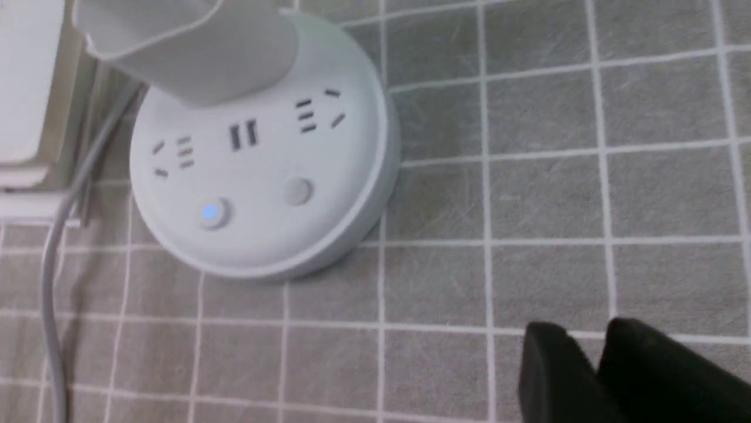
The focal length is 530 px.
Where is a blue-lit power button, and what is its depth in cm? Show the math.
Location: (215, 207)
Edge pixels: (214, 198), (214, 229)
Apparent size = 229 - 198 = 31 px
Real size ≈ 1.5 cm
Distance from the camera = focal length × real size / apparent size = 530 × 1.5 / 31 = 25.6 cm
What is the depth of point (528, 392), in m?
0.113
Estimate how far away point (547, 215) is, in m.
0.237
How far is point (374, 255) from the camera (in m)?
0.254
